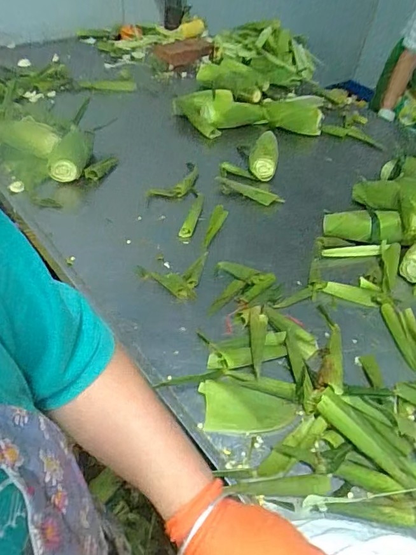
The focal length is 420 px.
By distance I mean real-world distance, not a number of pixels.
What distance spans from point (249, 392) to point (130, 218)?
1.466ft

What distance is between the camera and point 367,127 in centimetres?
129.4

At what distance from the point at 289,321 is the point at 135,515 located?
80.6 cm

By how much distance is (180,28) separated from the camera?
179.0 cm

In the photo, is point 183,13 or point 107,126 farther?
point 183,13

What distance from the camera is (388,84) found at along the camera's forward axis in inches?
61.04

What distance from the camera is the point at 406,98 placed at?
5.056 feet

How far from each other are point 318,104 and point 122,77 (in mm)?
715

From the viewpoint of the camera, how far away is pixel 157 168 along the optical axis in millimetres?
1364

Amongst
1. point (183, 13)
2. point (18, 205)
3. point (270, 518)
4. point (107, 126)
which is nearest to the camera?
point (270, 518)

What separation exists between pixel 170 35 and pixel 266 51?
49.5 centimetres

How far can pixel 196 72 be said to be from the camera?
1491 millimetres

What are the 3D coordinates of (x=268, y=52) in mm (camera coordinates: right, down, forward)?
(227, -840, 1573)

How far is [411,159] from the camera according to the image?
3.043 feet

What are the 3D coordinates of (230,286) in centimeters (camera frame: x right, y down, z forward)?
(4.2, 1.7, 78.6)

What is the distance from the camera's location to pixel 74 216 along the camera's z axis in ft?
3.063

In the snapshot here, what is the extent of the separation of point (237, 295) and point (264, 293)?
5.2 centimetres

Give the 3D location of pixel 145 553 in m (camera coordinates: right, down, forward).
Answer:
(-0.167, 0.744, 1.136)

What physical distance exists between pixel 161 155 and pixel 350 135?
1.923ft

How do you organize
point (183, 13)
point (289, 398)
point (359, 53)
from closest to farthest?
point (289, 398)
point (183, 13)
point (359, 53)

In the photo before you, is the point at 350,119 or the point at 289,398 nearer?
the point at 289,398

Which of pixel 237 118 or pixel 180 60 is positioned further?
pixel 180 60

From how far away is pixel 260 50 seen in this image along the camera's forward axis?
1574 mm
